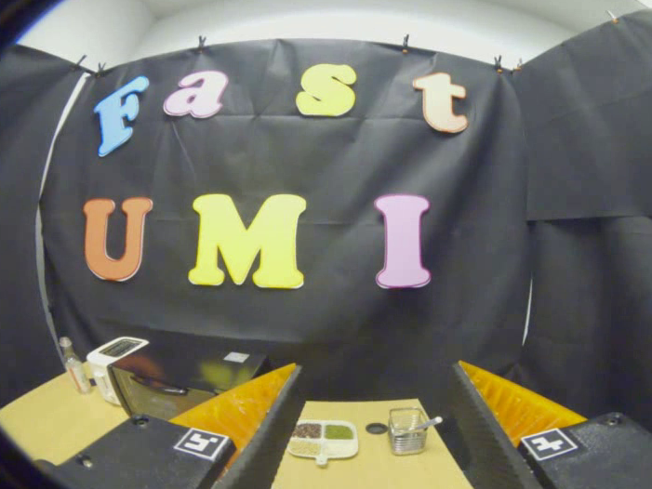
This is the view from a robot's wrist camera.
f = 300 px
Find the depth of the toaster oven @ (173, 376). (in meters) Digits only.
0.520

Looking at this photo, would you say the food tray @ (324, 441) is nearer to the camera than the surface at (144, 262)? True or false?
true

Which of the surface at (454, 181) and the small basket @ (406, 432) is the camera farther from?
surface at (454, 181)

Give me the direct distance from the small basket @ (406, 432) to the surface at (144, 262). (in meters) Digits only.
0.922

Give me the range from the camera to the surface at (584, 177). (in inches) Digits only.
23.2

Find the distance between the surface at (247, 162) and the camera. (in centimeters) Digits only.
88.2

